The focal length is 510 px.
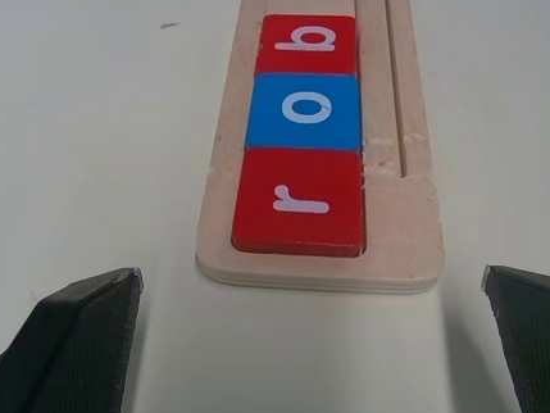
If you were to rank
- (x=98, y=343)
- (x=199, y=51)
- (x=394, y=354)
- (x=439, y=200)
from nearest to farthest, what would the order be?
1. (x=98, y=343)
2. (x=394, y=354)
3. (x=439, y=200)
4. (x=199, y=51)

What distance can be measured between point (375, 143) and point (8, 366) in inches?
4.05

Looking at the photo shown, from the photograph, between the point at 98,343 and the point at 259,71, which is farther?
the point at 259,71

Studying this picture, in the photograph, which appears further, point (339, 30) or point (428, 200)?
point (339, 30)

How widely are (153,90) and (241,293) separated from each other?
8.0cm

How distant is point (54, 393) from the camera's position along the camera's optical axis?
0.066m

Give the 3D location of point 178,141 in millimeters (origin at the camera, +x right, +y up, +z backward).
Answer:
(-28, 19, -151)

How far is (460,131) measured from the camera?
15.2 cm

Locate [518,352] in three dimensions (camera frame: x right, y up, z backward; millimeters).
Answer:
(44, -26, -88)

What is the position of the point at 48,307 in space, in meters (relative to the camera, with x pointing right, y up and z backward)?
(-0.035, -0.016, -0.077)

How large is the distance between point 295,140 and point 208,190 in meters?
0.026

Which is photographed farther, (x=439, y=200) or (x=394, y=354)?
(x=439, y=200)

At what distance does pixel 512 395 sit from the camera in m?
0.104

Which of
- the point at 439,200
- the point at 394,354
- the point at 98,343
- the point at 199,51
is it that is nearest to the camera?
the point at 98,343

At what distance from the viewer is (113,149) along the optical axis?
0.491 feet

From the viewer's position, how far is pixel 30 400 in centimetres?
6.1

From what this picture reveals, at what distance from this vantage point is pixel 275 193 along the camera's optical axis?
0.123 metres

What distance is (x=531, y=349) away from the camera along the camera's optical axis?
0.084m

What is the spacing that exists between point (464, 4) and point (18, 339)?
187 mm

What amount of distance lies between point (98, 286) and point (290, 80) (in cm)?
8.6

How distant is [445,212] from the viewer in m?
0.134

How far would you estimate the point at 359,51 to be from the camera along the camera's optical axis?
0.163 m

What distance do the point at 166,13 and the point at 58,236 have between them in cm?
10.1
